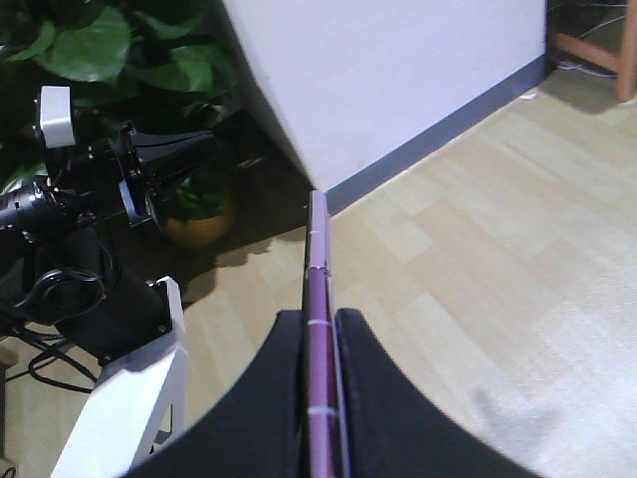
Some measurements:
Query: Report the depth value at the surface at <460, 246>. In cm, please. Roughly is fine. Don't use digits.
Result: one hundred forty centimetres
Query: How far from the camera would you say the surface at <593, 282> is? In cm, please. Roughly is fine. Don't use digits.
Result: one hundred twenty-one centimetres
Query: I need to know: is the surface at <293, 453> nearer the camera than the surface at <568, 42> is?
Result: yes
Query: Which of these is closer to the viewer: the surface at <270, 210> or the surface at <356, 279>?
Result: the surface at <356, 279>
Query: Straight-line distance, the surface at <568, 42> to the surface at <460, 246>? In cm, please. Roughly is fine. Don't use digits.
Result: eighty-two centimetres
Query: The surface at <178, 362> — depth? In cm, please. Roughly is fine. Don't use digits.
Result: fifty-four centimetres
